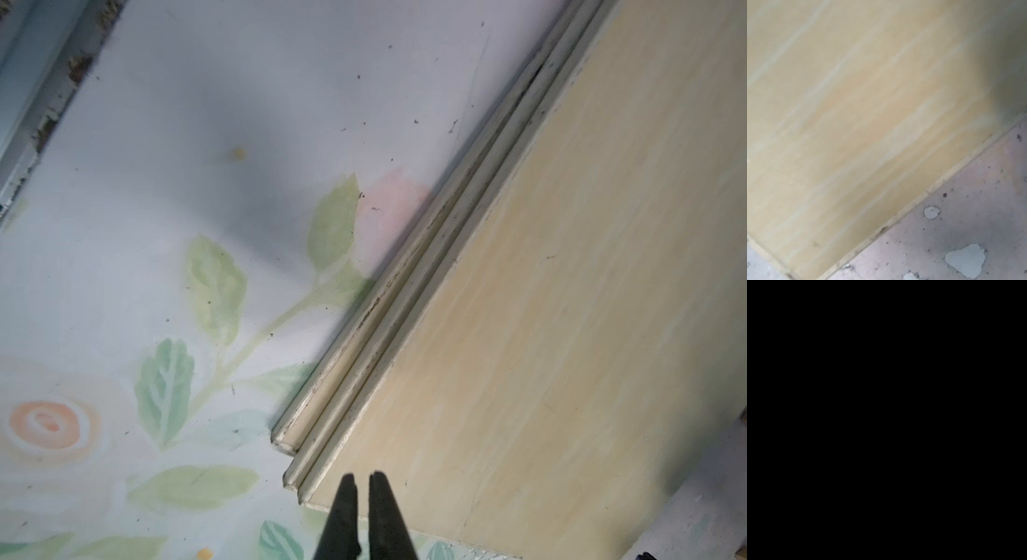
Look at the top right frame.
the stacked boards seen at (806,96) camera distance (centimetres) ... 9
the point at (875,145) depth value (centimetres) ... 9
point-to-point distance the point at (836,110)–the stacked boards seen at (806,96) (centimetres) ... 1
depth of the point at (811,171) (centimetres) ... 10
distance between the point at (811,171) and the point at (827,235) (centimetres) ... 3
